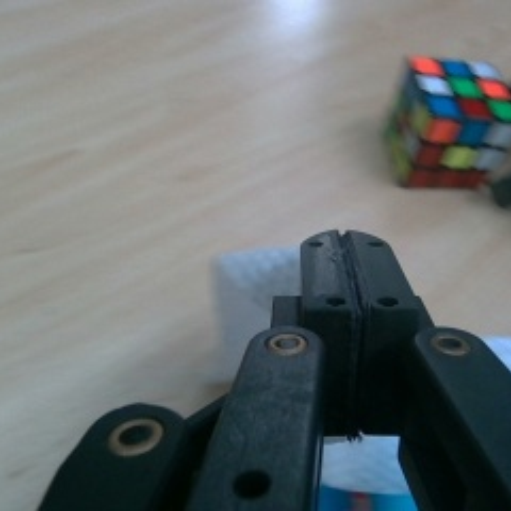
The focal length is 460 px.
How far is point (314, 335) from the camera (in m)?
0.07
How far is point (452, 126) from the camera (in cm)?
25.3
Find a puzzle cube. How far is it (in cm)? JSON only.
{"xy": [452, 130], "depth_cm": 25.6}
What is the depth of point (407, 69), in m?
0.28
